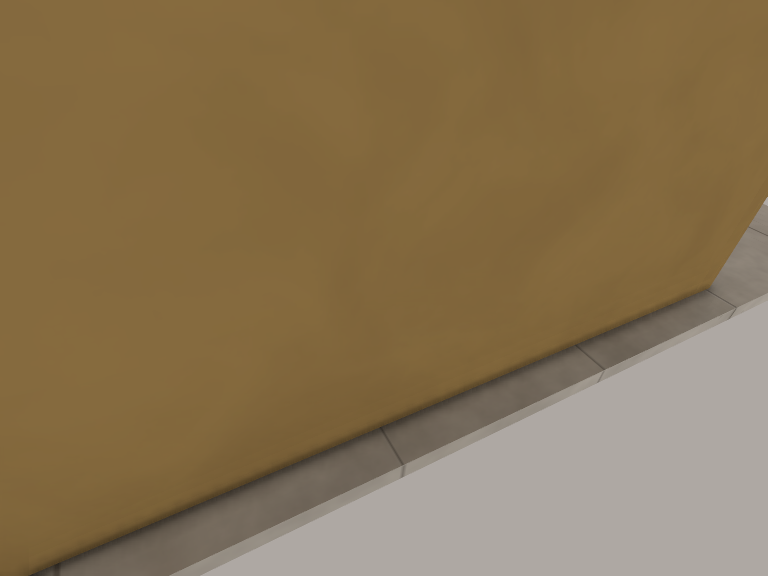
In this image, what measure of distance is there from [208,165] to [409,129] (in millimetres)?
255

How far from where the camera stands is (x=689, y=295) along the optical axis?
4.656 ft

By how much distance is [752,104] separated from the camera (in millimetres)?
949

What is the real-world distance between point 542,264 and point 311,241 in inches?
20.54

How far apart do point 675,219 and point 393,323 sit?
0.778 meters

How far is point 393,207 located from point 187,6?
1.109 feet

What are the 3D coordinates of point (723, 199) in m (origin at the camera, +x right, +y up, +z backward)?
(0.867, 0.226, -1.143)

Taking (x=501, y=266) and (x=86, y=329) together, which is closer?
(x=86, y=329)

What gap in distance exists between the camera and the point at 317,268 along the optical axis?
643mm

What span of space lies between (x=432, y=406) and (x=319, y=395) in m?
0.324

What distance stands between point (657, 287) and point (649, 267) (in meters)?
0.138

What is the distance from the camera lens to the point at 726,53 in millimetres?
808

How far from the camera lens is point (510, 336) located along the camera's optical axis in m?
1.022

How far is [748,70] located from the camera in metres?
0.871

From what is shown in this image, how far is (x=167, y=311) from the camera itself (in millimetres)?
567

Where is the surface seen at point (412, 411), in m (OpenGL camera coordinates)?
(0.064, -0.277, -1.005)

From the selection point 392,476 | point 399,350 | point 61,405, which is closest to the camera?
point 61,405

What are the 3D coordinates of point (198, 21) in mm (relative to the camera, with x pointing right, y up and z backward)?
(-171, 245, -412)

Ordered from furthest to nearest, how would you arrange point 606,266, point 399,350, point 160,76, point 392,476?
point 606,266
point 392,476
point 399,350
point 160,76

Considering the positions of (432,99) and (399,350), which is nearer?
(432,99)

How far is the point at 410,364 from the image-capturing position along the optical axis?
89.4 centimetres

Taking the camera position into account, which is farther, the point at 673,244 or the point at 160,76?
the point at 673,244

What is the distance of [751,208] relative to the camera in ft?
4.135
